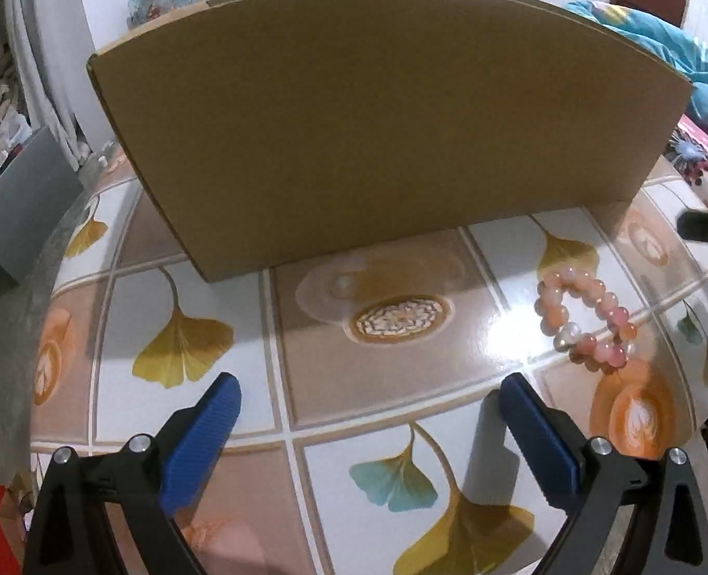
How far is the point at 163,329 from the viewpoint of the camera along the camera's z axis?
12.9 cm

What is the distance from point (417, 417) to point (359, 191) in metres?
0.087

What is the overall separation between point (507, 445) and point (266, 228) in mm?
125

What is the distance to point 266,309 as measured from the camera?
0.134 meters

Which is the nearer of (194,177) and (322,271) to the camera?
(194,177)

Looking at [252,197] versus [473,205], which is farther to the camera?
[473,205]

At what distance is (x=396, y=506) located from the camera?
90 mm

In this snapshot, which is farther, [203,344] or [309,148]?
[203,344]

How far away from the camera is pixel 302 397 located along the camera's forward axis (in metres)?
0.113

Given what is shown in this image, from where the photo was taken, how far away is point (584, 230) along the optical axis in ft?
0.503

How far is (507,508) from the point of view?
3.35 inches

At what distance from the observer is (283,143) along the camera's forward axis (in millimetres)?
92

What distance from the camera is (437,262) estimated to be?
0.144 metres

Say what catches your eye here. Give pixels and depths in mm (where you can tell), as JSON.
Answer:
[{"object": "grey board", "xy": [23, 211]}, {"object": "table", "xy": [377, 440], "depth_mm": 104}, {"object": "brown cardboard box", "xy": [382, 123], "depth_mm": 94}]

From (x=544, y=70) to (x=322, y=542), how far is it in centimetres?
18.3

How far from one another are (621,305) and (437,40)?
0.154m

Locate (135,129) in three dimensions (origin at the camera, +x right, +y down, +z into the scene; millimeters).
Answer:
(-66, -47, 70)

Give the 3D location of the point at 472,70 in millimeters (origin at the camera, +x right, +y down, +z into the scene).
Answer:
(37, -69, 80)
